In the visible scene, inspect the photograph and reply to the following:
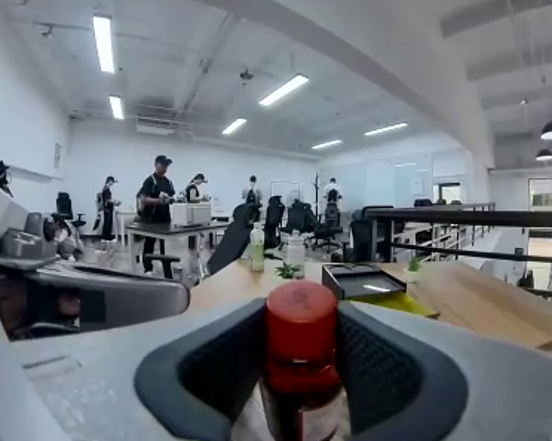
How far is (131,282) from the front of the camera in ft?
0.44

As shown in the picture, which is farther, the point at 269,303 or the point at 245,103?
the point at 245,103

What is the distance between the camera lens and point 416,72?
5.685ft

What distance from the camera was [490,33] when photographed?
1670 mm

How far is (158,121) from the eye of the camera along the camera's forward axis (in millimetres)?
5207

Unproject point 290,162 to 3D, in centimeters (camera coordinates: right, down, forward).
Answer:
(36.9, -158.0, 598.1)

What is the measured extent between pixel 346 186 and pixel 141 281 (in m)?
5.78

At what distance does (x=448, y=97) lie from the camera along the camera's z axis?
2.27 metres

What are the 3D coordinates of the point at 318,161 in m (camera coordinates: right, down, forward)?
(1.132, -1.607, 5.843)

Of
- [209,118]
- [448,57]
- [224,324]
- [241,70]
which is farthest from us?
[209,118]

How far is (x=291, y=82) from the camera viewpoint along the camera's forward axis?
9.334 ft

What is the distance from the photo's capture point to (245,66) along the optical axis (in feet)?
11.44

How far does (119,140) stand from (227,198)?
3310 mm

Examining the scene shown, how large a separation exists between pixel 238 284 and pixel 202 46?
12.078ft

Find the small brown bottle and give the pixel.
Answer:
(301, 410)

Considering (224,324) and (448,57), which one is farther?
(448,57)

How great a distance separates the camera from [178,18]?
220.1cm

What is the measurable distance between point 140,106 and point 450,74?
656.6cm
